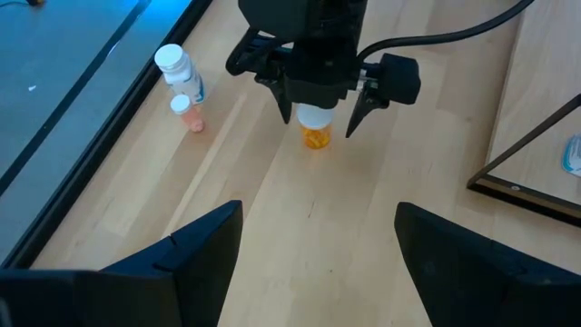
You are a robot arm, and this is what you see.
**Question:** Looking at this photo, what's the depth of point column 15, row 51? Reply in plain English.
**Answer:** 186.6 centimeters or so.

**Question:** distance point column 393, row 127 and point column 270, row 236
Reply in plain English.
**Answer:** My estimate is 22.3 centimeters.

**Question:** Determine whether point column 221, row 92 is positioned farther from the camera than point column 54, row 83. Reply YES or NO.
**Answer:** NO

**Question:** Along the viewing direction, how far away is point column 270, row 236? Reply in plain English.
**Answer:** I'd say 36.6 centimeters.

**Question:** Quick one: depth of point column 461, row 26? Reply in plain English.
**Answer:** The camera is 46.7 centimeters from point column 461, row 26.

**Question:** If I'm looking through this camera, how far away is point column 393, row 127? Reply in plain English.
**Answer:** Close to 40.8 centimeters.

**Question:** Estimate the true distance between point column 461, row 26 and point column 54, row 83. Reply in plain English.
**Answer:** Roughly 212.4 centimeters.

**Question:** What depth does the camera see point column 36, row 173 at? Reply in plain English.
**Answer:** Its depth is about 148.4 centimeters.

